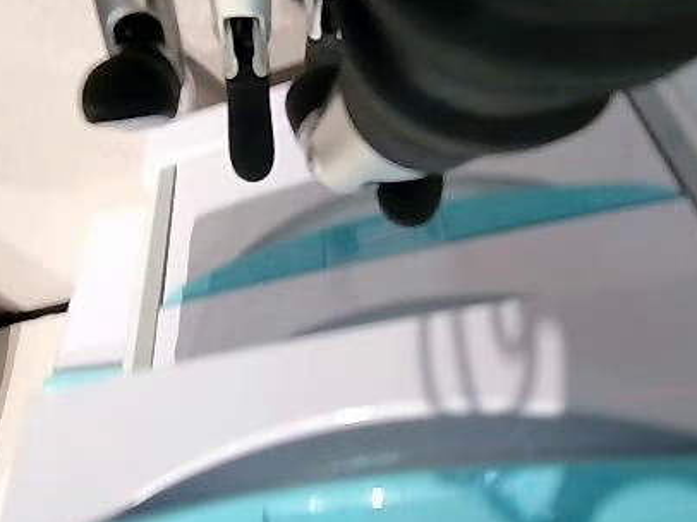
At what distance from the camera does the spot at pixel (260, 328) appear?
Its depth is about 42.3 centimeters.
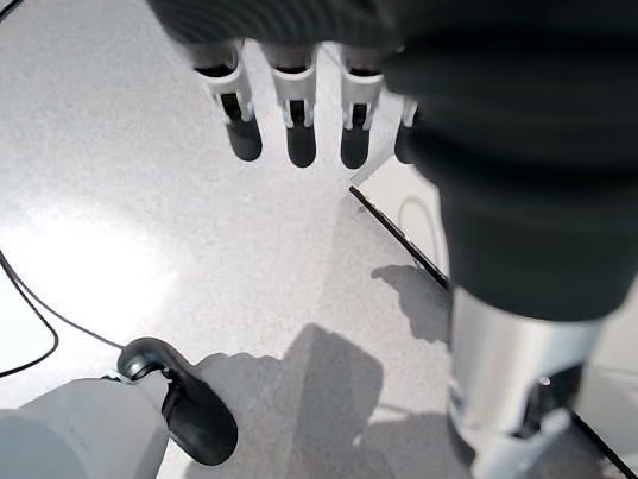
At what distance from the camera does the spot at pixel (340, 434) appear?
Its depth is about 47.6 centimeters.
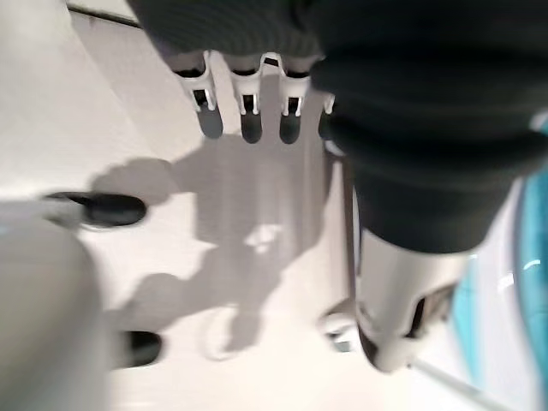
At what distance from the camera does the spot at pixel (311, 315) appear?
Its depth is about 72.9 centimeters.
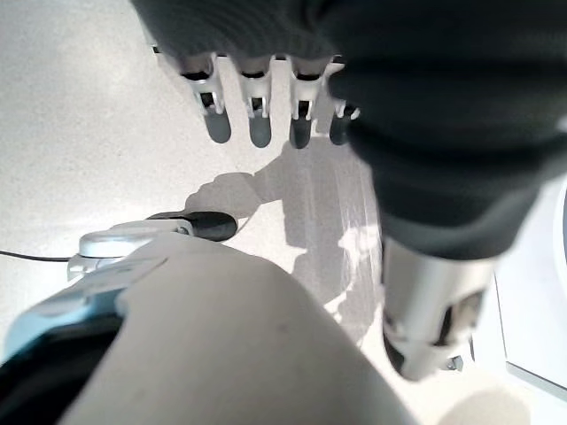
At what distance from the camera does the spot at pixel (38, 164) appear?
Its depth is about 53.5 centimeters.
